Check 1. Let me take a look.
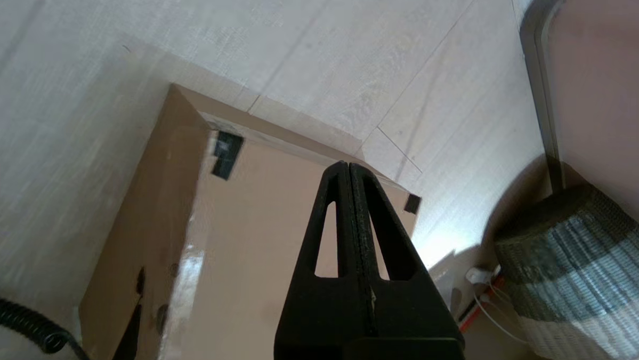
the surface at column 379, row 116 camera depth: 0.545 metres
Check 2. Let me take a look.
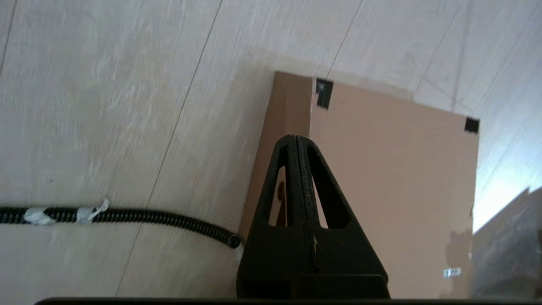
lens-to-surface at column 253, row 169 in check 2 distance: 0.472 metres
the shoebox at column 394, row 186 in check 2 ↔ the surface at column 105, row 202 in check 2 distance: 0.424 metres
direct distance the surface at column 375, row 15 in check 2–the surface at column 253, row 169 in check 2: 0.327 metres
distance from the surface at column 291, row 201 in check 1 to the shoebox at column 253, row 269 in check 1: 0.077 metres
